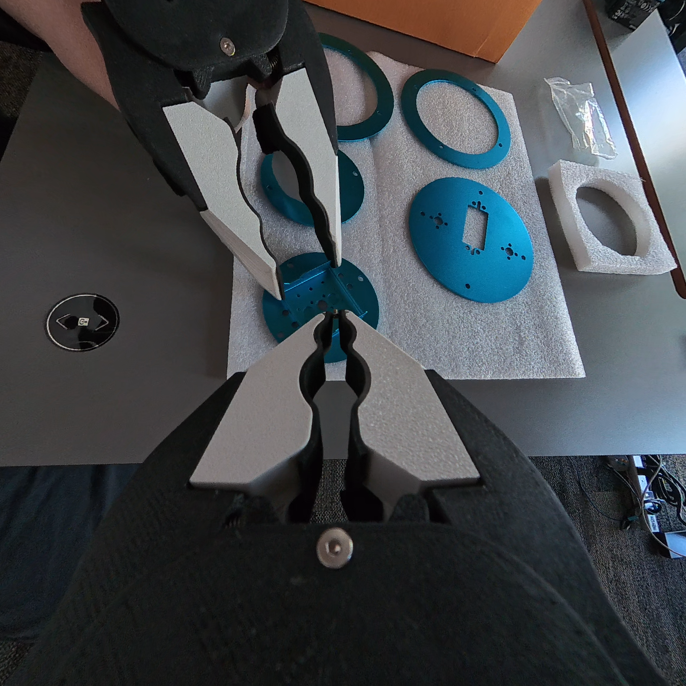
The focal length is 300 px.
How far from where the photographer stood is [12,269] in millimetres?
166

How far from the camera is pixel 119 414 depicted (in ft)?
0.529

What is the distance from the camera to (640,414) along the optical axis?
25.8 centimetres

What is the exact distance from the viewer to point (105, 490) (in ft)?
0.897

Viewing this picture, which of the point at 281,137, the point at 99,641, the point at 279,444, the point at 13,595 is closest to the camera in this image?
the point at 99,641

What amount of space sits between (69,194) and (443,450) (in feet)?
0.831

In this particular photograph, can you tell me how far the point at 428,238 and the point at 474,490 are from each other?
8.51 inches

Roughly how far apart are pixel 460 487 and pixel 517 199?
1.012 feet

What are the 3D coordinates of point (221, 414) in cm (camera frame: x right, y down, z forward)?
(-3.2, 1.9, 8.0)

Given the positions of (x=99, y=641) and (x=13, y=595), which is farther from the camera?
(x=13, y=595)

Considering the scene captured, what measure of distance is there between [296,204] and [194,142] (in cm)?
9.4

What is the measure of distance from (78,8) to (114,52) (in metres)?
0.047

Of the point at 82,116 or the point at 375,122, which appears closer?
the point at 82,116

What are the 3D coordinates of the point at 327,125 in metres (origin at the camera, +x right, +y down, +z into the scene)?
(-0.008, -0.116, 0.158)

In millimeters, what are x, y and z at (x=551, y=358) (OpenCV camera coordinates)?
(169, 12, 244)

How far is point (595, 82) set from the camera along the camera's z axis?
1.265 ft

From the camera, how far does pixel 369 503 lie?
8.56 inches

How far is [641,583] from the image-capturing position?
1.002 m

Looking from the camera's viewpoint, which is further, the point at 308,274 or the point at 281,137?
the point at 308,274

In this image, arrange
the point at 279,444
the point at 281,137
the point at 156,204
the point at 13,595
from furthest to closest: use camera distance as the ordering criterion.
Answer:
the point at 13,595 → the point at 156,204 → the point at 281,137 → the point at 279,444

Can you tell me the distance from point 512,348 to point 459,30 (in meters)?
0.336

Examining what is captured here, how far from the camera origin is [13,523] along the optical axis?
0.795ft

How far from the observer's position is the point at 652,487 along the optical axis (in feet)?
3.507
